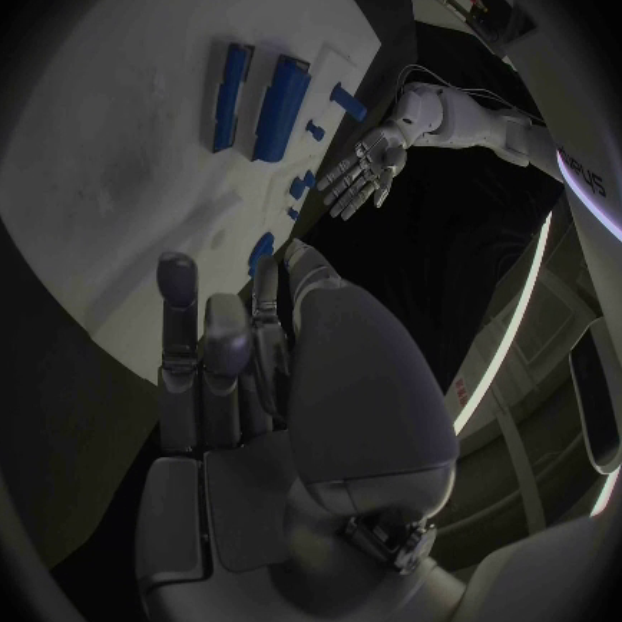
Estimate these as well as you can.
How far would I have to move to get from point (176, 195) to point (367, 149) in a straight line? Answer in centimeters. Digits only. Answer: 33.5
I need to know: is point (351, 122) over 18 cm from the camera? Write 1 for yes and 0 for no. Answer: 1
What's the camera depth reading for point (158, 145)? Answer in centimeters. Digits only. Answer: 7.5
